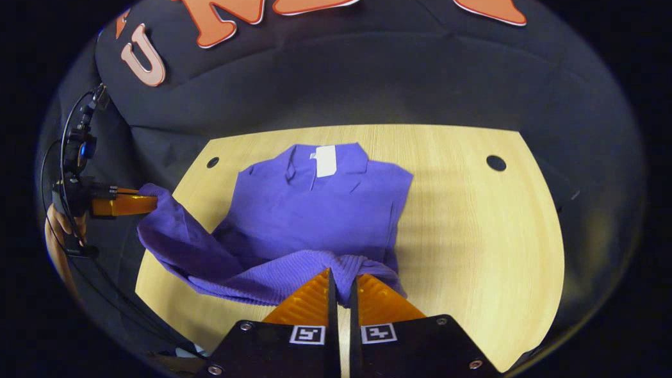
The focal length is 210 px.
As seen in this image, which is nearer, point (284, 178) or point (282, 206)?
point (282, 206)

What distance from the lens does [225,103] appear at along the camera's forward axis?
0.486 metres

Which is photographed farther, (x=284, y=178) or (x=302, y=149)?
(x=302, y=149)

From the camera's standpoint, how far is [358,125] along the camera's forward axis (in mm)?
555

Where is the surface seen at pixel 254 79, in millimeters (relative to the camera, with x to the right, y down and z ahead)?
(-193, -294, 395)

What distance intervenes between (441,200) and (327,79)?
0.368m

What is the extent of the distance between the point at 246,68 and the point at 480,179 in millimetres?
591

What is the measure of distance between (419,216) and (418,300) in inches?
6.62

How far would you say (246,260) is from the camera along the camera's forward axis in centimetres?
34.0

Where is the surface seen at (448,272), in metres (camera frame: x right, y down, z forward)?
(0.179, 0.152, 0.268)

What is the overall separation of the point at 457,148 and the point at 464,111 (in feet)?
0.362

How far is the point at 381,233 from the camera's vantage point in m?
0.341

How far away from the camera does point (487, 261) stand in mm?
257

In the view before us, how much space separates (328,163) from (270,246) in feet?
0.813

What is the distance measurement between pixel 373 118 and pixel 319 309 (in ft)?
1.700

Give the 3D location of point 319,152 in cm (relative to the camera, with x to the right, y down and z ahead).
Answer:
(-4.0, -10.4, 50.5)

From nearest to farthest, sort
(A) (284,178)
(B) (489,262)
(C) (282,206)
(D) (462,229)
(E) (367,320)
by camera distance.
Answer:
(E) (367,320)
(B) (489,262)
(D) (462,229)
(C) (282,206)
(A) (284,178)

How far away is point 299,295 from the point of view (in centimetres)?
10.4

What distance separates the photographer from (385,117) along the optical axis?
49.7cm

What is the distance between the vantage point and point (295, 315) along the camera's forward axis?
0.083 metres

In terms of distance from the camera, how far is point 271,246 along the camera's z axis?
363 millimetres

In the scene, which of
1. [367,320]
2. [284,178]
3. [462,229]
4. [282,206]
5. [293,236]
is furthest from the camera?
[284,178]

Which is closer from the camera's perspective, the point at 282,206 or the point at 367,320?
the point at 367,320
